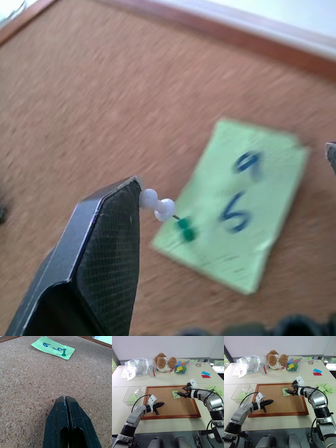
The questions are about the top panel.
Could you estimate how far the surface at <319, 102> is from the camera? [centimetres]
About 18.9 cm.

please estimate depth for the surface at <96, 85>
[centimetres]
Roughly 23.5 cm from the viewpoint.

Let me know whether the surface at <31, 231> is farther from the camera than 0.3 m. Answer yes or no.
No.

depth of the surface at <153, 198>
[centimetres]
13.9 cm from the camera.

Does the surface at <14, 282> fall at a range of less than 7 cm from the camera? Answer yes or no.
No.

